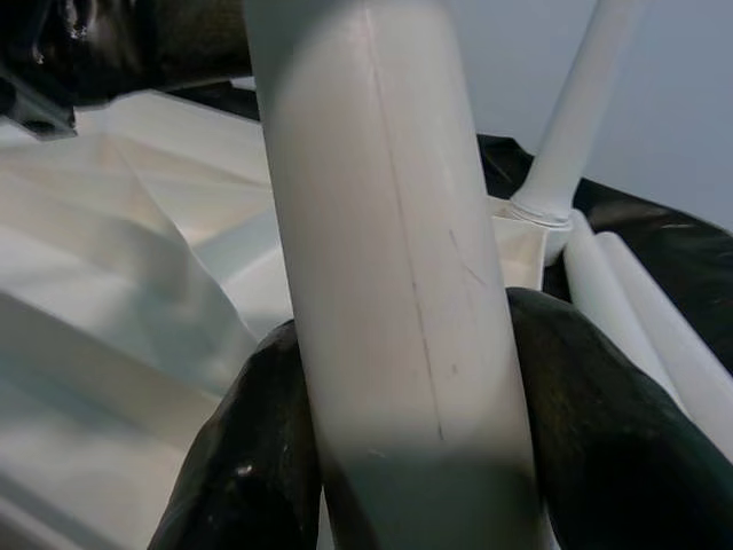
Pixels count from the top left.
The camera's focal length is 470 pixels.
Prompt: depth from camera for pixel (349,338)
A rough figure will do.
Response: 67 millimetres

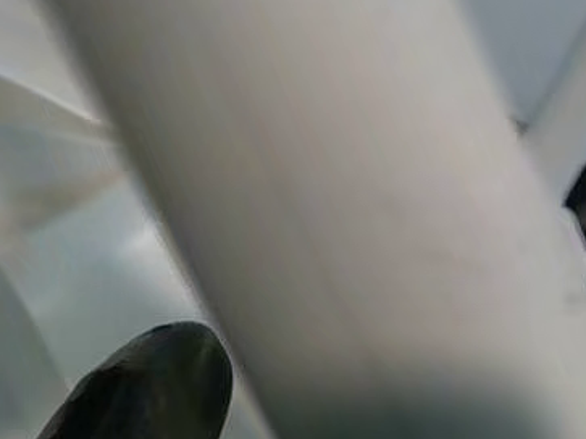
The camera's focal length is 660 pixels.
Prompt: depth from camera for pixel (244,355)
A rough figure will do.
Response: 79 millimetres

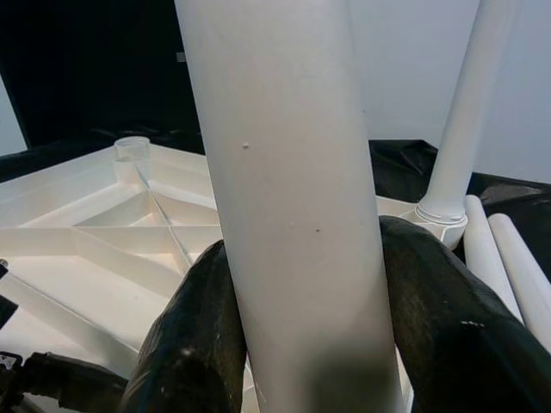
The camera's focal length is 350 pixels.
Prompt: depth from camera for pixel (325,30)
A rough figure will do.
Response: 65 millimetres

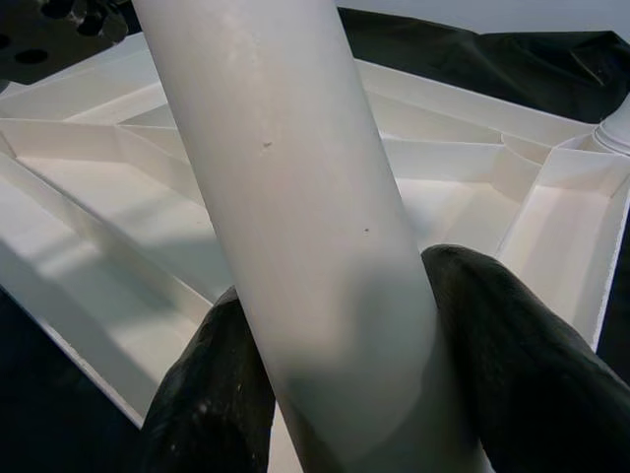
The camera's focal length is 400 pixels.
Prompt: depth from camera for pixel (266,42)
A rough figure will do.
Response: 63 millimetres

